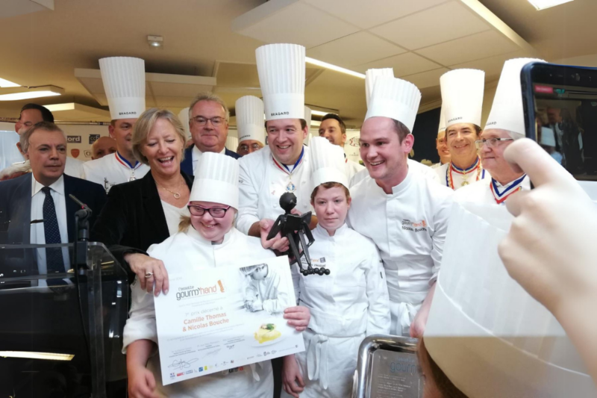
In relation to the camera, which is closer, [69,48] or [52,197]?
[52,197]

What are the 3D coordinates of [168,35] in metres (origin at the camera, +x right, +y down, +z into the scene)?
(-1.45, -1.81, 4.41)

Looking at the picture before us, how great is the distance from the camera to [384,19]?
346 centimetres

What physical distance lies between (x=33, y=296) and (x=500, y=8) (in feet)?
13.2

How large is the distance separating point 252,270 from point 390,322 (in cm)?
76

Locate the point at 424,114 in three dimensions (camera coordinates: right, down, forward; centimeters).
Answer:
(210, -141, 662)

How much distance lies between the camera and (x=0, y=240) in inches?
49.4

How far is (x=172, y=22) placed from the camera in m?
4.09

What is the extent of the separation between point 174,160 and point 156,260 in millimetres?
596

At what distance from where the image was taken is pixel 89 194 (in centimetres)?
190

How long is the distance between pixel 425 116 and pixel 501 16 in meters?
2.98

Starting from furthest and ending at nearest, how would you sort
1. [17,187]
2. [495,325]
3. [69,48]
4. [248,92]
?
[248,92] → [69,48] → [17,187] → [495,325]

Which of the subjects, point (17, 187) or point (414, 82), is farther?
point (414, 82)

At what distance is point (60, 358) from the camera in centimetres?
99

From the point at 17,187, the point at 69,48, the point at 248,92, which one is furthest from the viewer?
the point at 248,92

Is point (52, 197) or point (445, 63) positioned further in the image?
point (445, 63)

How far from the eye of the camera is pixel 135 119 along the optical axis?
2.71 m

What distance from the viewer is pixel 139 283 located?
51.6 inches

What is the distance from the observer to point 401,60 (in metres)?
4.46

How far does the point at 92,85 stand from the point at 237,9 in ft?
8.74

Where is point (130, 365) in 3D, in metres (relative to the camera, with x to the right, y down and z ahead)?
(-0.51, 0.50, 1.20)

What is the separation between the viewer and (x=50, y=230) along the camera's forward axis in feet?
5.65

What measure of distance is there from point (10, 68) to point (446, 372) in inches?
237
